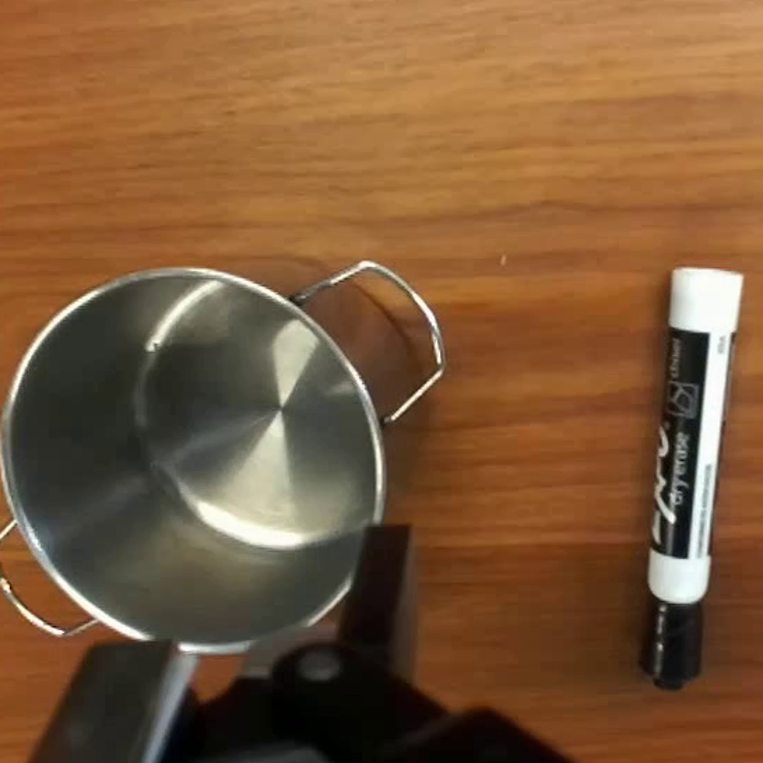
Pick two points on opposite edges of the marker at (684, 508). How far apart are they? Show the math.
Physical size ≈ 12.4 cm
Edges: (667, 688), (708, 268)
Apparent size = √((708 − 667)² + (688 − 268)²) = 422 px
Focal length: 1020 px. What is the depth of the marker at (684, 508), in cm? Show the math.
Depth = focal length × physical size / apparent size = 1020 × 12.4 / 422 = 30.0 cm
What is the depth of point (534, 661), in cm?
32.3
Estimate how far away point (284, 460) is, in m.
0.317
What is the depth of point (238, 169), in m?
0.299
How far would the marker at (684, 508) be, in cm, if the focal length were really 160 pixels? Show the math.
Depth = focal length × physical size / apparent size = 160 × 12.4 / 422 = 4.7 cm
